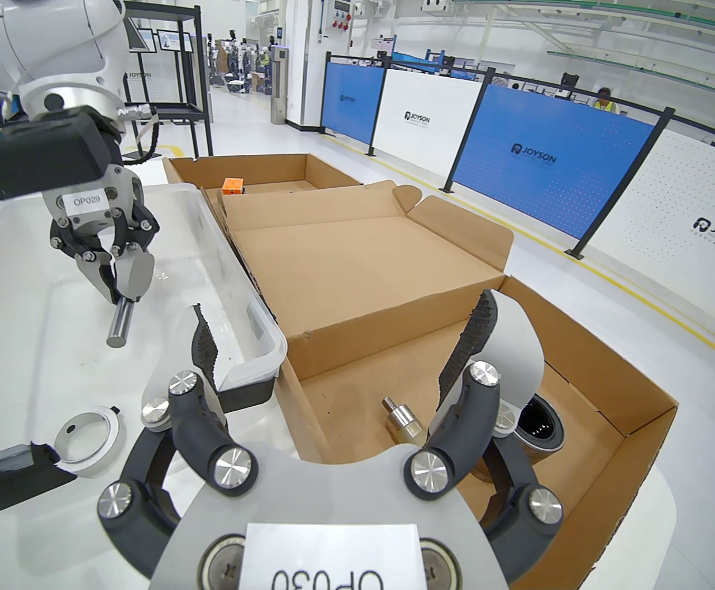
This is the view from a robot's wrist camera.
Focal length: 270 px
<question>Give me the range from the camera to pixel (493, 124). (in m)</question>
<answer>2.357 m</answer>
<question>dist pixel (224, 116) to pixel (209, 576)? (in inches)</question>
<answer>210.9 in</answer>
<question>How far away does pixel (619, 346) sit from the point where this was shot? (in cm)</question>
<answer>138.1 cm</answer>
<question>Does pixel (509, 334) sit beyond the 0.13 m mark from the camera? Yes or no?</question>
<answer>No</answer>
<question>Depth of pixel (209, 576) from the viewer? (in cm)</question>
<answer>4.7 cm</answer>
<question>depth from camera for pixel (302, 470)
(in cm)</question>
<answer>6.1 cm</answer>
